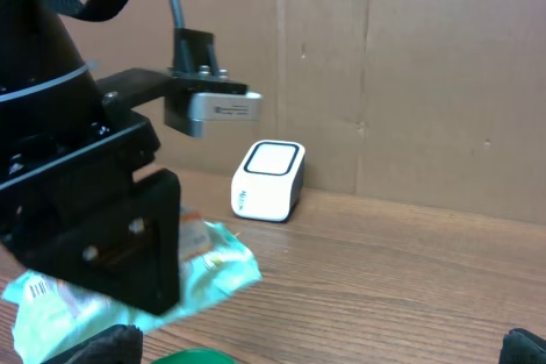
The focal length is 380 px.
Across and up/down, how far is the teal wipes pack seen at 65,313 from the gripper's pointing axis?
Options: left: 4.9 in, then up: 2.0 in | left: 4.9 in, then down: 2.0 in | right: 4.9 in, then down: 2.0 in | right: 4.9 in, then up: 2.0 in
left: 4.9 in, then down: 2.0 in

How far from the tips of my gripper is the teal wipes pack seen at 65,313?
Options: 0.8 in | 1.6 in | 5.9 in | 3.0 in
5.9 in

